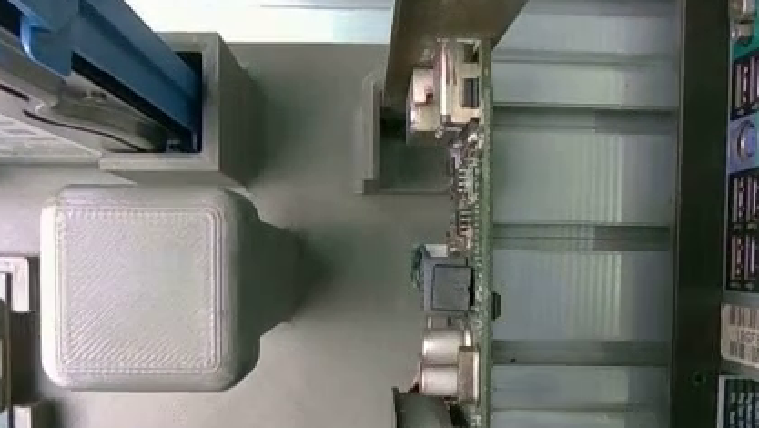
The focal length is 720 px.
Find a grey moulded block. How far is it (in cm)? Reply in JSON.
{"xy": [166, 281], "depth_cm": 9.7}
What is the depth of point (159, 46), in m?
0.167
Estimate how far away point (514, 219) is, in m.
0.243
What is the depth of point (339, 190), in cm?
23.7
